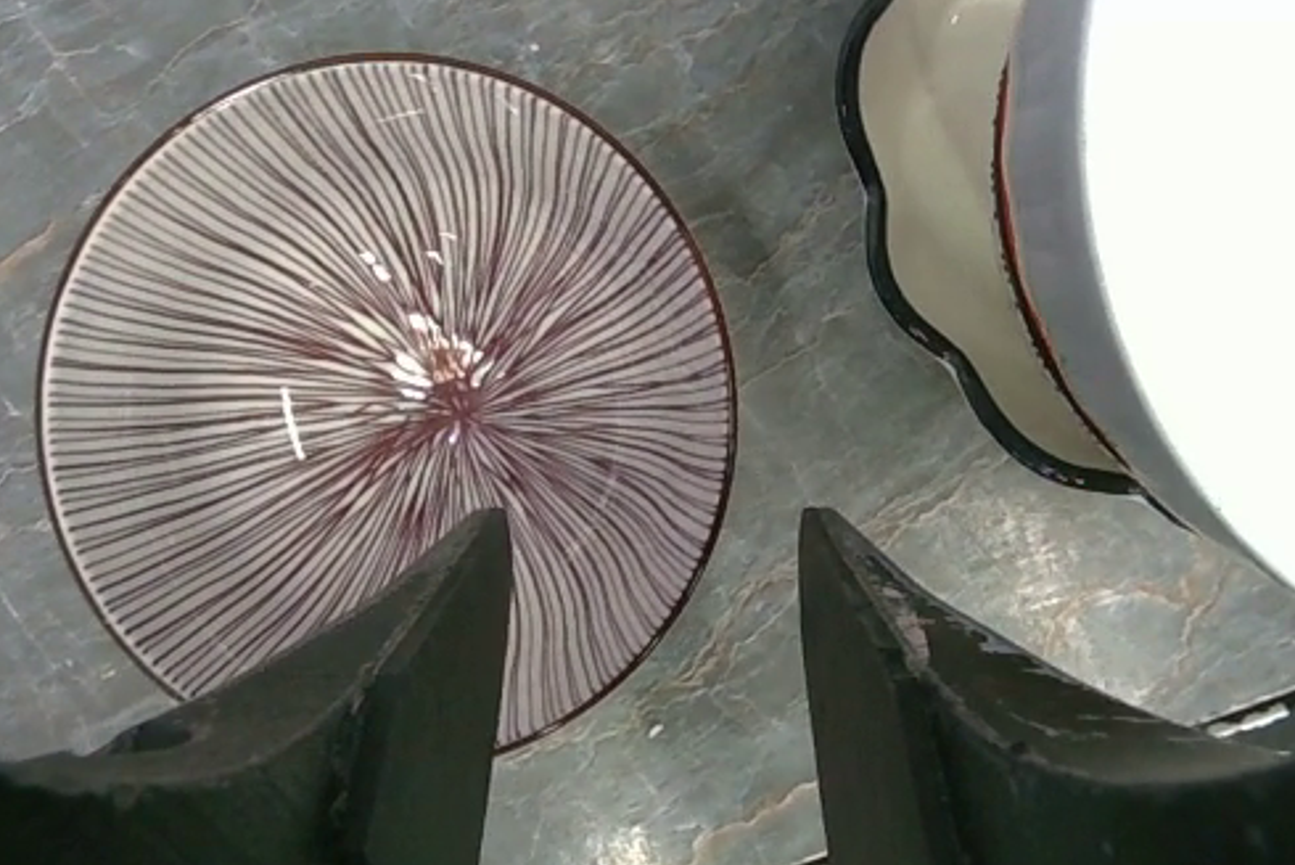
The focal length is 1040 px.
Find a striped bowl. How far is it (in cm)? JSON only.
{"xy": [387, 390], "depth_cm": 20.0}
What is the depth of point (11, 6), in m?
0.22
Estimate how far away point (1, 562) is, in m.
0.22
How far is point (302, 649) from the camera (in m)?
0.10
